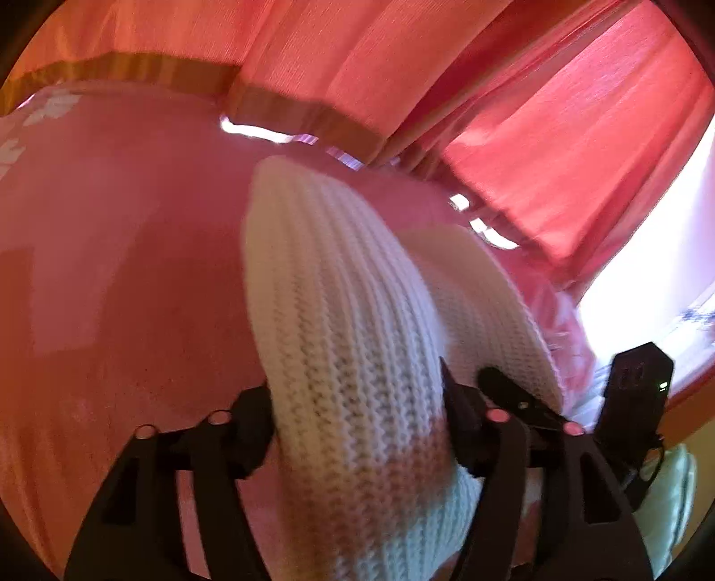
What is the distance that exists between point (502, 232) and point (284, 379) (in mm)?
750

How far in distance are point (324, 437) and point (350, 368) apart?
0.085 feet

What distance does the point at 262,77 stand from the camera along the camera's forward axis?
0.27 metres

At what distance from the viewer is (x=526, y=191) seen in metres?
0.55

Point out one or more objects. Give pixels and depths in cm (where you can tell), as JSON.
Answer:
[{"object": "bright window", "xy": [662, 268]}, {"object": "pink bedspread", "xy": [125, 250], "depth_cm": 16.7}, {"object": "white ribbed knit garment", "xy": [340, 313], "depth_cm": 9.6}]

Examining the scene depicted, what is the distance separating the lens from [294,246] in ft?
0.35

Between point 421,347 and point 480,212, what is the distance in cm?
64.9

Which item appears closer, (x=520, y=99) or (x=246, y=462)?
(x=246, y=462)

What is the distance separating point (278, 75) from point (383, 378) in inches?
15.25

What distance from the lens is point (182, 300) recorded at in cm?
18.3

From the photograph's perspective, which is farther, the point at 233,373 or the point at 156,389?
the point at 233,373

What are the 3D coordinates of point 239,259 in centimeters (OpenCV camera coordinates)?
(-10.6, -2.9, 23.2)

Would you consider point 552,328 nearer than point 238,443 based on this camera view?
No

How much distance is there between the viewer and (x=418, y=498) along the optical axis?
3.14 inches

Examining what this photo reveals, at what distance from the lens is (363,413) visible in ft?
0.28

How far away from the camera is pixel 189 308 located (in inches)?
7.23

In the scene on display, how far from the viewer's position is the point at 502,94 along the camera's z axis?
361 millimetres

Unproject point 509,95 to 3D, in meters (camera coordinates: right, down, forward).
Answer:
(0.291, -0.375, 0.364)
